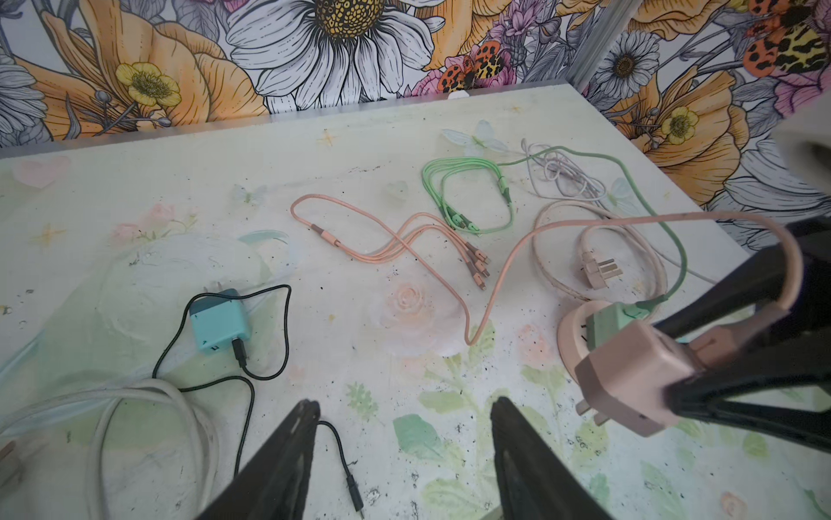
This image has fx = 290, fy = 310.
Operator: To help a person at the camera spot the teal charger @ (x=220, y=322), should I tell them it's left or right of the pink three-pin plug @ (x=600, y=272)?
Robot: left
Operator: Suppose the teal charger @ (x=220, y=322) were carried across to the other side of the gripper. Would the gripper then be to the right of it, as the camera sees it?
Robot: no
